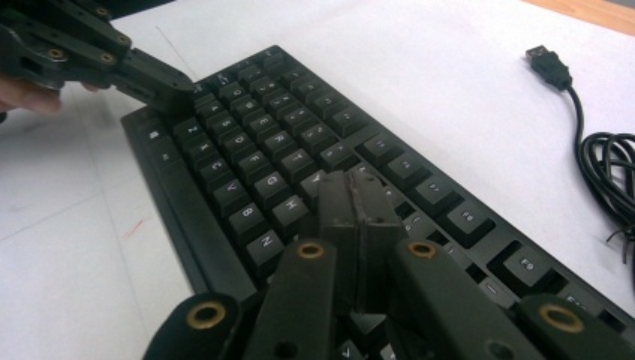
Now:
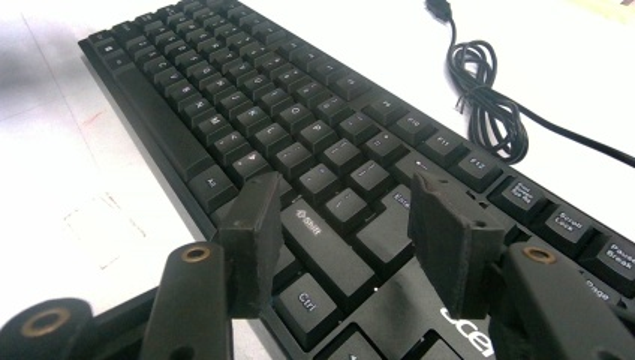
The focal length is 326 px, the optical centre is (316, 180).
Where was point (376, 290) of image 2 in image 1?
out of view
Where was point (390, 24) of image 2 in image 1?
[487, 93]
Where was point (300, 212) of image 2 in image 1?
out of view
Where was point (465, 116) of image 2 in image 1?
[621, 256]
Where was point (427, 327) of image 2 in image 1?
out of view
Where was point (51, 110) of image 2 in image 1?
[89, 211]
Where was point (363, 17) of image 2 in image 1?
[451, 81]
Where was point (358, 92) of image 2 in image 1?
[476, 229]
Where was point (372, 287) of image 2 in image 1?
out of view
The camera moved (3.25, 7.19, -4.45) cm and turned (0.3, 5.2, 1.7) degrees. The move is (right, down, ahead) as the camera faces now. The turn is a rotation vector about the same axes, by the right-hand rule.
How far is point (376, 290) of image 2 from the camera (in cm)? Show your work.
Same point in image 1: out of view, so can't triangulate
Depth ≈ 12.0 cm
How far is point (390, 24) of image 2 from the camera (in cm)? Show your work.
Same point in image 1: (487, 93)
Lens distortion: small
Without the rotation = (487, 93) rotated by (-0.3, -5.2, -1.7) degrees = (448, 94)
Disparity in y = 94 - 24 = 70 px
Pixels from centre = 94 - 180 = -86 px
Depth = (focal length · move down - pixels from centre · move ahead) / disparity = (326 · 7.19 - (-86) · (-4.45)) / 70 = (2343.94 - 382.7) / 70 = 1961.24 / 70 = 28.0 cm
